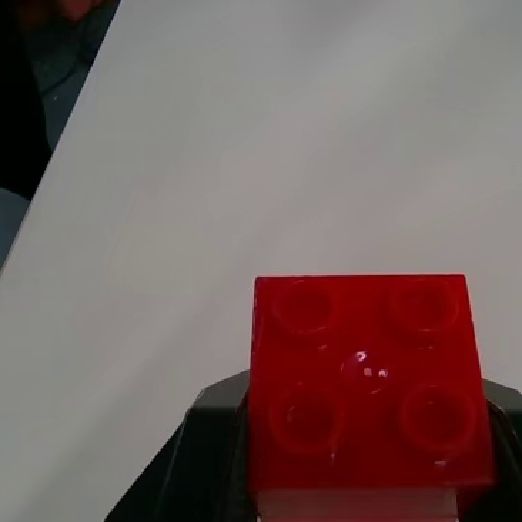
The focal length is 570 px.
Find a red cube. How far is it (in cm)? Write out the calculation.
Location: (370, 412)
Edge pixels: (248, 405), (485, 405)
Size in pixels = 485 - 248 = 237 px
Physical size: about 3.2 cm
Distance from the camera = focal length * physical size / size in pixels = 570 * 3.2 / 237 = 7.7 cm
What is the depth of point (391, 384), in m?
0.077
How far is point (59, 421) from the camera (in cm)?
13.6
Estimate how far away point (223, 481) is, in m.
0.063
